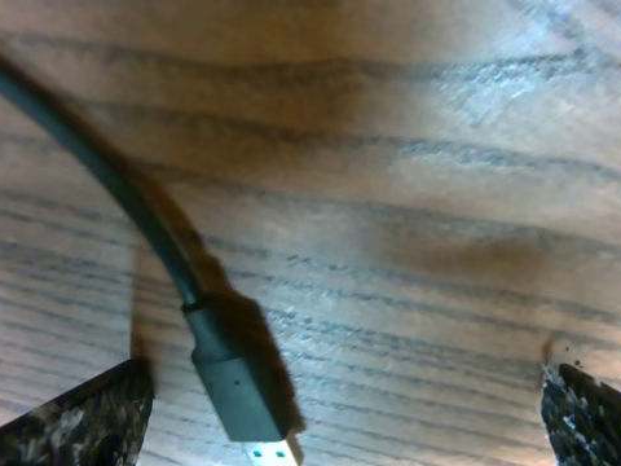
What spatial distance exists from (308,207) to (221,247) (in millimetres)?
19

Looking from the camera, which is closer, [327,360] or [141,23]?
[141,23]

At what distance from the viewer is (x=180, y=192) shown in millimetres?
80

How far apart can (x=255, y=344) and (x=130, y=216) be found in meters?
0.037

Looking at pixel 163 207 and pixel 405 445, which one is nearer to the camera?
pixel 163 207

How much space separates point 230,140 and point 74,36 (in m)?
0.029

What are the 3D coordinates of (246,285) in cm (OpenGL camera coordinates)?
(-1.3, -1.1, -8.8)

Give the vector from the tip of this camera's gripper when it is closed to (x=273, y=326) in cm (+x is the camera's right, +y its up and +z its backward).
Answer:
(-1.6, 1.4, 0.4)

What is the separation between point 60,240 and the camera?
8.6cm

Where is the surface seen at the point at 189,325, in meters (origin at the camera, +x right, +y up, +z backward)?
(-0.023, -0.018, -0.084)

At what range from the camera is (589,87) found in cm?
6.7

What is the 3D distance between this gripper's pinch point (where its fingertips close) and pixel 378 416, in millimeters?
15

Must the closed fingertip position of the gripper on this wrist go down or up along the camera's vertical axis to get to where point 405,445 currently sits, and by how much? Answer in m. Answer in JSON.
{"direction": "down", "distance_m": 0.020}

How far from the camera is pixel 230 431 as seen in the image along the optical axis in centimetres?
9.3

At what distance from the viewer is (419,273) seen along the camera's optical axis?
3.30 inches

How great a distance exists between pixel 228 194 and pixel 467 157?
4.4 centimetres

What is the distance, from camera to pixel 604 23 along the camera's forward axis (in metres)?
0.063

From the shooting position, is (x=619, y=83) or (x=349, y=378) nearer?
(x=619, y=83)

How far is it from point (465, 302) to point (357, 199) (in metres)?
0.032

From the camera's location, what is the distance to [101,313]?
0.093 m

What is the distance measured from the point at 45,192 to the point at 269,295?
46mm

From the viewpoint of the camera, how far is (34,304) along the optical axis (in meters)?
0.093

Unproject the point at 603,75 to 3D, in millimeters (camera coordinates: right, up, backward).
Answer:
(49, 26, -66)

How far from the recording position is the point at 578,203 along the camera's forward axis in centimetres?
7.5

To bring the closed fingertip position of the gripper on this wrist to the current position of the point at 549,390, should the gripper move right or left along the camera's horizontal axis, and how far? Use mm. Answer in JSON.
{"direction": "right", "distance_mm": 45}
